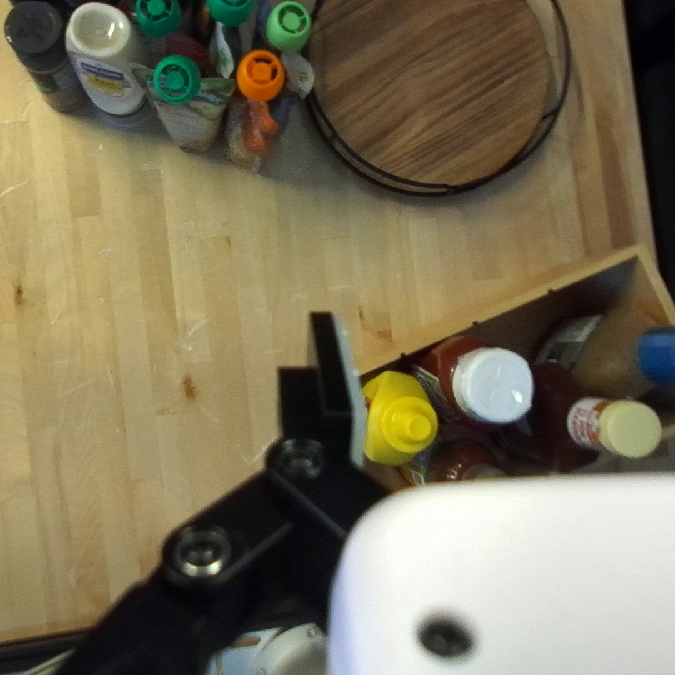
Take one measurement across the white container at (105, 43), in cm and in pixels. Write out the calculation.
True span ≈ 5.8 cm
Edge pixels: (77, 72), (144, 42)
Apparent span = √((144 − 77)² + (72 − 42)²) = 73 px
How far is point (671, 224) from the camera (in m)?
0.823
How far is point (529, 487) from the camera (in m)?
0.093
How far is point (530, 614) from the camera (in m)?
0.072
